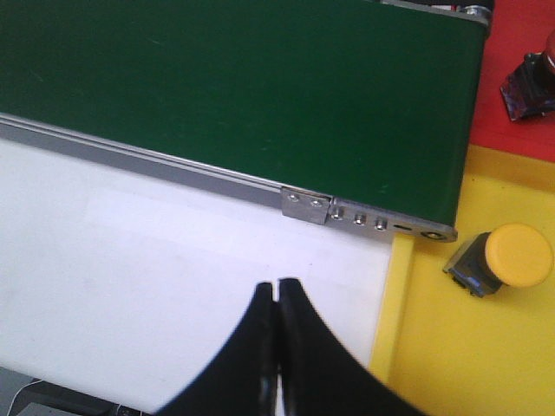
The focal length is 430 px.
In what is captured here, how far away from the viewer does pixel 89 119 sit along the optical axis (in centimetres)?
29.4

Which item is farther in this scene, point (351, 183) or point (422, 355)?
point (422, 355)

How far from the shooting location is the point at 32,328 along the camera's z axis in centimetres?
32.1

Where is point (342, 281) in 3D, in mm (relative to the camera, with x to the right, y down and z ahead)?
(52, 63, 323)

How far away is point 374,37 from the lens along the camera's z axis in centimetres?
30.4

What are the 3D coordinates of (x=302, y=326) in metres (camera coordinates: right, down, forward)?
(0.006, 0.026, 0.087)

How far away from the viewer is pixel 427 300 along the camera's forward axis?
1.039 feet

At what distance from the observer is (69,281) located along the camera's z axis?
330mm

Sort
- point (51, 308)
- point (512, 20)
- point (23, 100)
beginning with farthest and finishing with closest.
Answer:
point (512, 20) > point (51, 308) > point (23, 100)

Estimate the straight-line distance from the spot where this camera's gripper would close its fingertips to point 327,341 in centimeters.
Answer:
3.6

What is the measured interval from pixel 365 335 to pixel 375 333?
0.074 feet

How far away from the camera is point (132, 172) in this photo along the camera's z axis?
0.357 metres

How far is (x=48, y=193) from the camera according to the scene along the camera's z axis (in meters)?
0.351

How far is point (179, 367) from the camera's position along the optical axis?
0.310 metres

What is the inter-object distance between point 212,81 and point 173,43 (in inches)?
1.67

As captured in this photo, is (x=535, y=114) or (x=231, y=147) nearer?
(x=231, y=147)

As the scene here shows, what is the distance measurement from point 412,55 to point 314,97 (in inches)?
2.96

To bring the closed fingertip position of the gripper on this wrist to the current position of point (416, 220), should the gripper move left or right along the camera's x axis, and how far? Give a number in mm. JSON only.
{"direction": "right", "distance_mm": 85}

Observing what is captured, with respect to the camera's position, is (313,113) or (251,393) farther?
(313,113)

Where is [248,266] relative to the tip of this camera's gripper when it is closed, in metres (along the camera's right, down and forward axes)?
(-0.023, 0.021, 0.213)

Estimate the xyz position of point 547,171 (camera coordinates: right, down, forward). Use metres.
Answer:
(0.203, -0.020, 0.321)

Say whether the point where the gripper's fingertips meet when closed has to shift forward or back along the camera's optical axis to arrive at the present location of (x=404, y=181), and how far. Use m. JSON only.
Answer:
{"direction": "forward", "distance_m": 0.159}

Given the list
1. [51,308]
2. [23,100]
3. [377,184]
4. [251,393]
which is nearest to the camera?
[251,393]

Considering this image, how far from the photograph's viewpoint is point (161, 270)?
33.0cm

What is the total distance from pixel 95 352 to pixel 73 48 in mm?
221

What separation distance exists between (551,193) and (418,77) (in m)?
0.149

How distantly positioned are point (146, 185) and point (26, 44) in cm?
13.2
